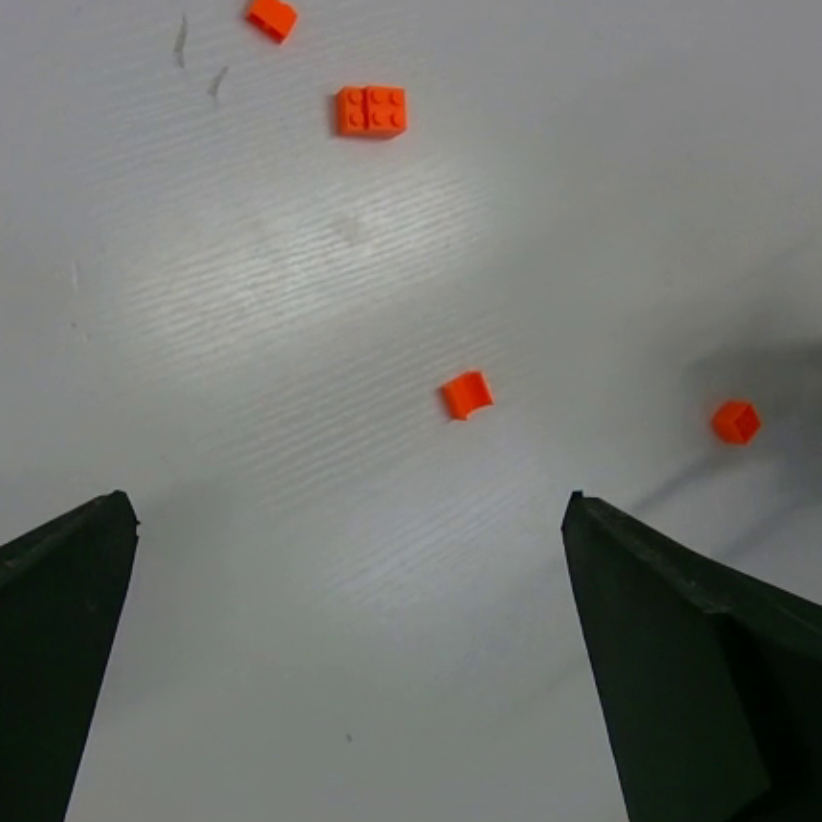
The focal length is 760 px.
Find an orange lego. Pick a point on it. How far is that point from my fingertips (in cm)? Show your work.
Where the fingertips would meet: pixel (345, 515), depth: about 14.9 cm
Orange lego: pixel (365, 112), depth: about 28.6 cm
Ahead = object depth - fingertip depth = 28.6 - 14.9 = 13.7 cm
Right of the fingertips: about 0.1 cm
Down from the fingertips: about -13.6 cm
Distance = sqrt(ahead^2 + right^2 + down^2) = sqrt(13.7^2 + 0.1^2 + (-13.6)^2) = 19.3 cm
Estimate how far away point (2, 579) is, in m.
0.10
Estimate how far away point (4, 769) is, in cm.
9.9
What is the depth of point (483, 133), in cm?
31.7
